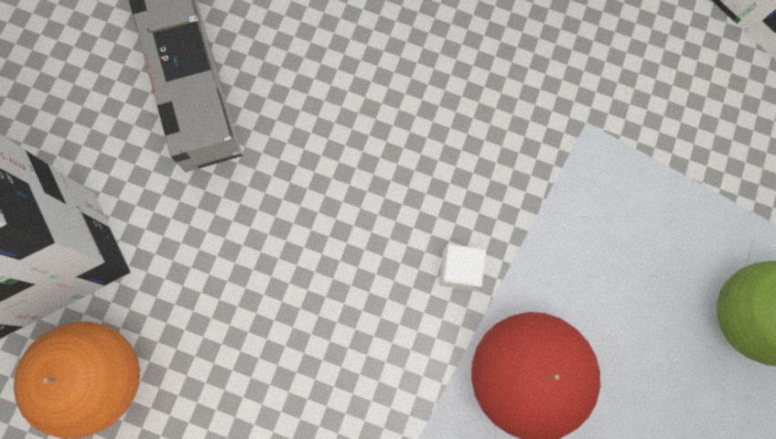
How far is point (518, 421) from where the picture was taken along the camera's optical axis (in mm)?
358

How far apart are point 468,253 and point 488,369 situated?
0.080m

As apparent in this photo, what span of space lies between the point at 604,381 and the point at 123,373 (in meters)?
0.306

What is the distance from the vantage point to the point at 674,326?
1.420 ft

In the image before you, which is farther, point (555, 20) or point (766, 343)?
point (555, 20)

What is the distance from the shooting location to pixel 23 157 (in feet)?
1.105

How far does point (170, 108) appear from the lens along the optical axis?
0.414 m

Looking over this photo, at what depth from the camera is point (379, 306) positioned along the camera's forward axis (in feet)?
1.403

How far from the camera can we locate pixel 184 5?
16.94 inches

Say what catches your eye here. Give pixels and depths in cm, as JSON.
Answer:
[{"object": "block", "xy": [462, 267], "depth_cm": 41.0}]

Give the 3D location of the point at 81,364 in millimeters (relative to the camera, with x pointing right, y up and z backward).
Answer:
(-172, -82, -353)

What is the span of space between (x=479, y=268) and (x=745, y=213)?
0.205 m

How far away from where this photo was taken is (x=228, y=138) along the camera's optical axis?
0.411 metres

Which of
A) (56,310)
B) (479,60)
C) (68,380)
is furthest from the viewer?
(479,60)

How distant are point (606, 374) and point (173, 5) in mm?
386

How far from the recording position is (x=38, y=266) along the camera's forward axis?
1.100ft

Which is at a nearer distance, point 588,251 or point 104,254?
point 104,254

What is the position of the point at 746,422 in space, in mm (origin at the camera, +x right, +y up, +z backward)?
(240, -136, -420)
